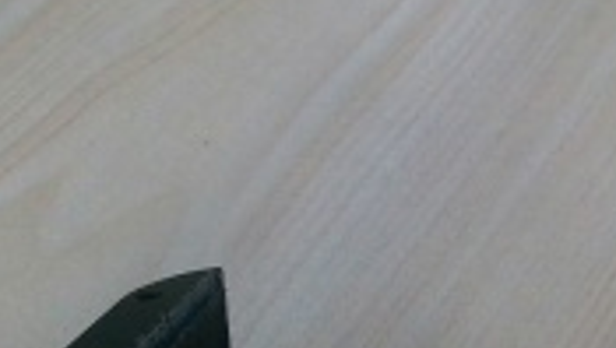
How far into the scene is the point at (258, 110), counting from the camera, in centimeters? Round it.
roughly 16 centimeters
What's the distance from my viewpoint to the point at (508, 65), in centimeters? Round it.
roughly 16 centimeters
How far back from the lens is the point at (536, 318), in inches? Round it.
roughly 5 inches
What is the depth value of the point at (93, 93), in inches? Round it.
roughly 7 inches
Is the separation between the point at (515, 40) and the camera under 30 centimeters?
yes
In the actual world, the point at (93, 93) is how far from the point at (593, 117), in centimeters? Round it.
roughly 10 centimeters
